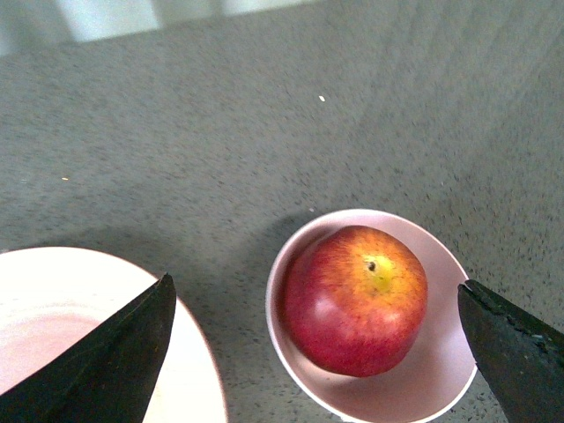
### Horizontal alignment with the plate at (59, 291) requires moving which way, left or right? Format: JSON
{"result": "left"}

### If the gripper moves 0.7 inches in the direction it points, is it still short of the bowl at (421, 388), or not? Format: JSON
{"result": true}

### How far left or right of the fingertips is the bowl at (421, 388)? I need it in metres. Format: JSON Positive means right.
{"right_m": 0.066}

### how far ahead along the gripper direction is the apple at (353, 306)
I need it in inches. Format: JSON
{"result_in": 2.0}

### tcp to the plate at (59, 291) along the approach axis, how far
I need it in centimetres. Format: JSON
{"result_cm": 9.4}

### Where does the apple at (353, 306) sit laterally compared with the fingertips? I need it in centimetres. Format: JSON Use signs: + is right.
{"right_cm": 2.7}

